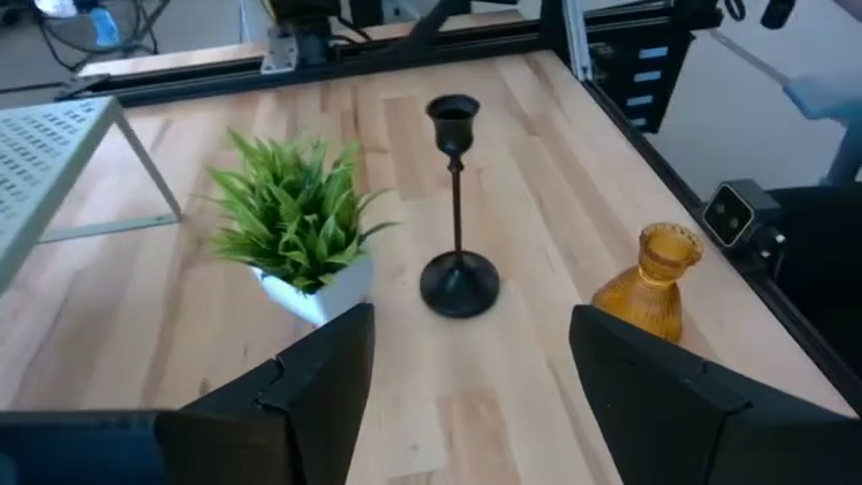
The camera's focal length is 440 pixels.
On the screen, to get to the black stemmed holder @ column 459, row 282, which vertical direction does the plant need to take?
Down.
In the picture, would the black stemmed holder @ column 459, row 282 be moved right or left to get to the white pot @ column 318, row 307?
Left.
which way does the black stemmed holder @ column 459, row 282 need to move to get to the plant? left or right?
Left.
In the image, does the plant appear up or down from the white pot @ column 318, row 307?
Up.
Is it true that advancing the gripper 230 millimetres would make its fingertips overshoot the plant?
Yes.
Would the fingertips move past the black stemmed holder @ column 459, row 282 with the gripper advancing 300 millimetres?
Yes.
